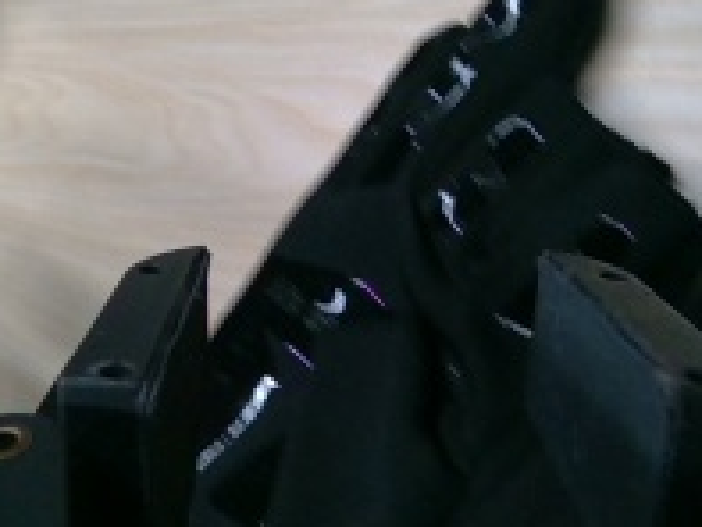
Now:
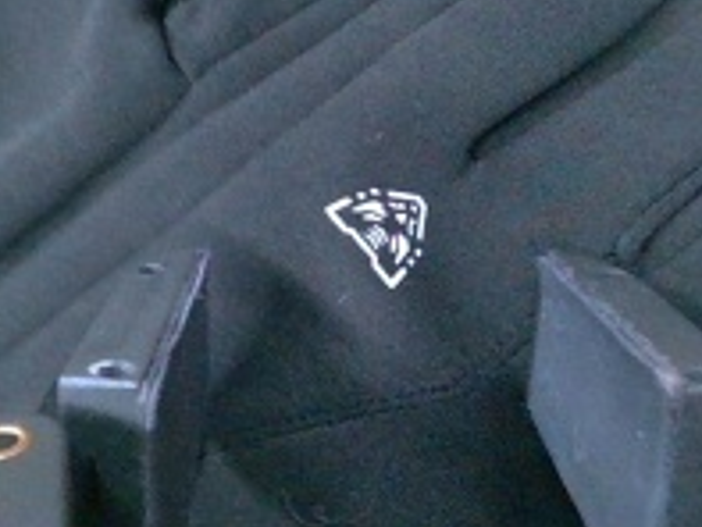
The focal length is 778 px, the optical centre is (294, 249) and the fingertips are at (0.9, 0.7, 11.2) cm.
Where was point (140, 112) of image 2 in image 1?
[431, 510]
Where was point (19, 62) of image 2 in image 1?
[338, 473]
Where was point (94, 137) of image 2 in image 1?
out of view
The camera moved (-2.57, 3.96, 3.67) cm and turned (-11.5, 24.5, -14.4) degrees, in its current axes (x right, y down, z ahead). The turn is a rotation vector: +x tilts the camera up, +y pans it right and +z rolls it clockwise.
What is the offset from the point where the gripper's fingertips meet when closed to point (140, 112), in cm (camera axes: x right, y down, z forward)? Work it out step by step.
In image 1: (431, 510)
Lens distortion: small
Without the rotation = (431, 510) rotated by (11.5, -24.5, 14.4) degrees = (47, 333)
Parallax in y = 333 - 112 = 221 px
Pixels from centre = 333 - 249 = 84 px
Depth = (focal length × move down - pixels from centre × move ahead) / parallax = (778 × 3.96 - 84 × 3.67) / 221 = (3080.88 - 308.28) / 221 = 2772.6 / 221 = 12.5 cm
Right of the camera = (x - centre x) × depth / focal length = (140 - 294) × 12.5 / 778 = -2.5 cm
Down from the camera = (y - centre y) × depth / focal length = (112 - 249) × 12.5 / 778 = -2.2 cm
Offset = (right, down, depth) - fingertips = (-2.5, -2.2, 12.5) - (0.9, 0.7, 11.2) = (-3.4, -2.9, 1.3) cm
Between the fingers? no
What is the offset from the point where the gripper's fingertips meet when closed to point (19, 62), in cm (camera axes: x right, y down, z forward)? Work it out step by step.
In image 1: (338, 473)
Lens distortion: small
Without the rotation = (338, 473) rotated by (11.5, -24.5, 14.4) degrees = (-43, 282)
Parallax in y = 282 - 62 = 220 px
Pixels from centre = 282 - 249 = 33 px
Depth = (focal length × move down - pixels from centre × move ahead) / parallax = (778 × 3.96 - 33 × 3.67) / 220 = (3080.88 - 121.11) / 220 = 2959.77 / 220 = 13.5 cm
Right of the camera = (x - centre x) × depth / focal length = (19 - 294) × 13.5 / 778 = -4.8 cm
Down from the camera = (y - centre y) × depth / focal length = (62 - 249) × 13.5 / 778 = -3.2 cm
Offset = (right, down, depth) - fingertips = (-4.8, -3.2, 13.5) - (0.9, 0.7, 11.2) = (-5.7, -3.9, 2.3) cm
Between the fingers? no
